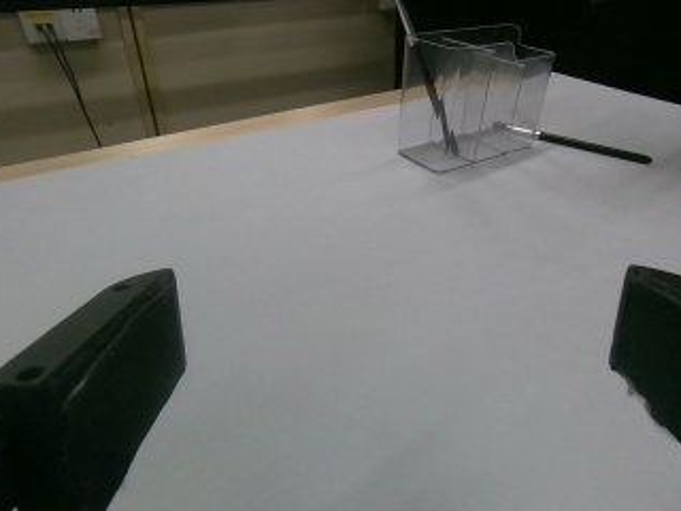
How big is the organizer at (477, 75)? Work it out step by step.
Real size ~ 12.3 cm
Edge pixels: (471, 165), (481, 29)
Apparent size = sqrt((481 - 471)**2 + (165 - 29)**2) = 136 px
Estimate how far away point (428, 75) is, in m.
0.360
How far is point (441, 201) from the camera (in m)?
0.352
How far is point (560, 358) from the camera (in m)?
0.223
